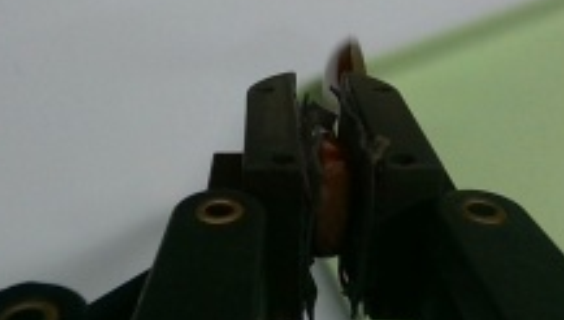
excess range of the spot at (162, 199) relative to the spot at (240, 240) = 6 in
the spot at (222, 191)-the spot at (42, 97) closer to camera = the spot at (222, 191)
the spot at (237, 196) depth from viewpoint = 3 in
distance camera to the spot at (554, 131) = 10 in
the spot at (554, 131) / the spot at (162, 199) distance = 7 in
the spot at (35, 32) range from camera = 11 in
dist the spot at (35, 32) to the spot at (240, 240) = 10 in
